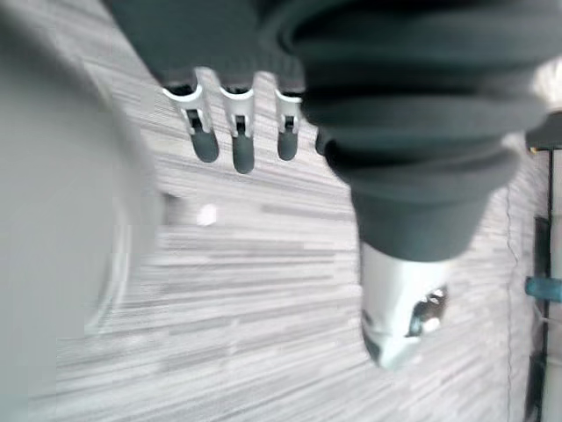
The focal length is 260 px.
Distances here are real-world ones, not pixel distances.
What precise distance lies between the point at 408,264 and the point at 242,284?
604 mm

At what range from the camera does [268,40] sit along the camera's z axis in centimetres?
6.5

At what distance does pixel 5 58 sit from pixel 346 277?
0.91 m

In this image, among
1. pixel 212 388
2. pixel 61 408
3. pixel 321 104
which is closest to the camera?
pixel 321 104

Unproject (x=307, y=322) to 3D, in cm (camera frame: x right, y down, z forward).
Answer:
(6.6, 32.9, 82.4)

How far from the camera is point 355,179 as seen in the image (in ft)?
0.25

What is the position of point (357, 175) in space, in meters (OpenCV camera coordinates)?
(0.020, -0.011, 0.073)

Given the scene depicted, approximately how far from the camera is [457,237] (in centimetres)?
8.8

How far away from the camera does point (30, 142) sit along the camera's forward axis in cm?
15.6

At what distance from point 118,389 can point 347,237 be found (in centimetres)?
72.6

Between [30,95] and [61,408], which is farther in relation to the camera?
[61,408]

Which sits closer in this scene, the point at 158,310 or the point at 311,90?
the point at 311,90

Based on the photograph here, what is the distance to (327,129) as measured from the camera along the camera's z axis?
69 mm

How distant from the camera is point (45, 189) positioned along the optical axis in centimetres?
16.4

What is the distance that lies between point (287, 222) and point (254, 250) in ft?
0.43

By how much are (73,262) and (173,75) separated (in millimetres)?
176

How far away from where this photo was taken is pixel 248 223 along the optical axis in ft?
2.31

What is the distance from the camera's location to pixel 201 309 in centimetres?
63.3

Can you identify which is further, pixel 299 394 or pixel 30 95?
pixel 299 394

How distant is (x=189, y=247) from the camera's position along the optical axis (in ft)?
2.02

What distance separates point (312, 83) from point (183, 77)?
0.139 feet

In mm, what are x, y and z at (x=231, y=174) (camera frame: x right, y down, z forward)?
(-140, -106, 673)

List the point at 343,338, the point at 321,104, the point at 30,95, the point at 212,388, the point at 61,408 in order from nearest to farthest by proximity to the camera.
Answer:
the point at 321,104, the point at 30,95, the point at 61,408, the point at 212,388, the point at 343,338
